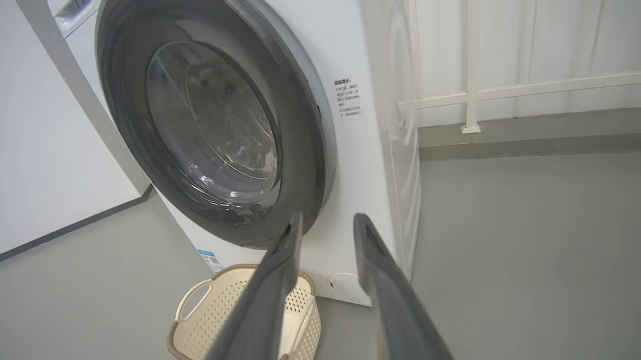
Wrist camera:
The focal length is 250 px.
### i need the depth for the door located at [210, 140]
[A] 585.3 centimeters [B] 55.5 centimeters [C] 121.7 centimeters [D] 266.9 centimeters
B

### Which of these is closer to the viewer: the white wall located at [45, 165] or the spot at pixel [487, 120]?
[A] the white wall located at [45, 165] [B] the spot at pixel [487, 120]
B

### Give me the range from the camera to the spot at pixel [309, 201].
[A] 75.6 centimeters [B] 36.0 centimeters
B

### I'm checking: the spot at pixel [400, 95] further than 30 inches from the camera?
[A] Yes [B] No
B

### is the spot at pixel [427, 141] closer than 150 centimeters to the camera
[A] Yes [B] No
A

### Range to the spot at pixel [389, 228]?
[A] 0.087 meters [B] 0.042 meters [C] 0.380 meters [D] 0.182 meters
C

